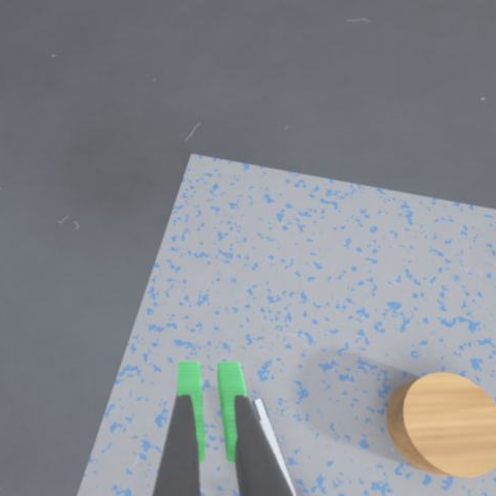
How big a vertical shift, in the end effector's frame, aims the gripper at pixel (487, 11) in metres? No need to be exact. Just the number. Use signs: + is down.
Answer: -0.17
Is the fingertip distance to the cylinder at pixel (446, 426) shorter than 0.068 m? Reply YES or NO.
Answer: NO
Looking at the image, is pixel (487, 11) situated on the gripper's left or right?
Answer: right
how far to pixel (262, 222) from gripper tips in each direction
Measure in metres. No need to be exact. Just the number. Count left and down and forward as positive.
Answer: (-0.04, -0.02, 0.14)
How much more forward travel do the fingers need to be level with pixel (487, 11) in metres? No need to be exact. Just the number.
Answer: 0.27
